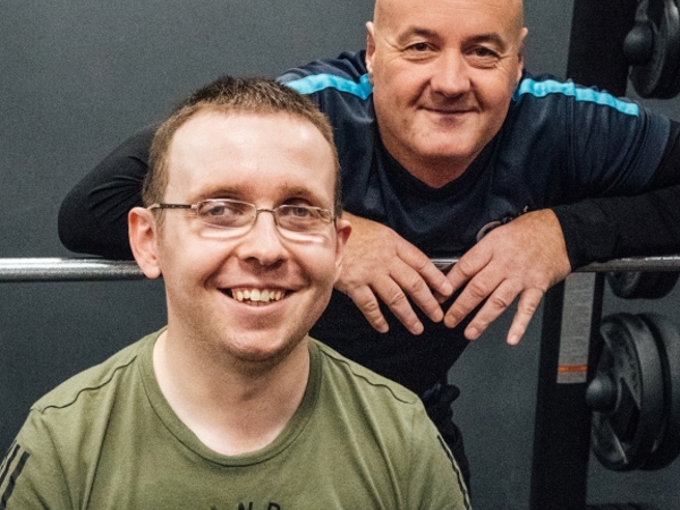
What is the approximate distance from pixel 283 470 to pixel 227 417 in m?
0.09

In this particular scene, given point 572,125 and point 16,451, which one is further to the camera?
point 572,125

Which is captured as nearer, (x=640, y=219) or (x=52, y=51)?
(x=640, y=219)

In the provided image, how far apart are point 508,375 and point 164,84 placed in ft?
3.67

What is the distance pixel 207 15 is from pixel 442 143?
3.55 ft

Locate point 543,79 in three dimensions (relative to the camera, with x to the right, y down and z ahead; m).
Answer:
(0.34, -0.29, 1.76)

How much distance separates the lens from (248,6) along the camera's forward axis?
247 cm

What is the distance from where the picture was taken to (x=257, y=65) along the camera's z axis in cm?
248

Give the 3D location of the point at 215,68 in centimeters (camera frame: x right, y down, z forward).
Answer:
(-29, -43, 247)

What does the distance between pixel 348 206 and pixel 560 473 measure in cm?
89

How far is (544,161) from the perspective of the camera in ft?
5.48

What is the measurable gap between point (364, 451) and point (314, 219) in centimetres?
27

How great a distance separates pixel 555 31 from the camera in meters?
2.61

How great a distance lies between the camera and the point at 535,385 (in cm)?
275

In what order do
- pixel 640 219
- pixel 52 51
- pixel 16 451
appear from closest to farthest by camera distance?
1. pixel 16 451
2. pixel 640 219
3. pixel 52 51

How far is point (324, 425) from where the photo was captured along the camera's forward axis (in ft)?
3.94

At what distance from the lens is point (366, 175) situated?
162 centimetres

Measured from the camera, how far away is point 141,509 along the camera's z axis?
112 centimetres

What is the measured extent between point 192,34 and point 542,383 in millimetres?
1105

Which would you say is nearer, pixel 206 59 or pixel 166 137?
pixel 166 137

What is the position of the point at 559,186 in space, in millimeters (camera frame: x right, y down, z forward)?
(353, -110, 1723)

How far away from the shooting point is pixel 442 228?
5.40 feet

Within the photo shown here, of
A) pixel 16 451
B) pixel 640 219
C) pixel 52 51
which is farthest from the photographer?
pixel 52 51
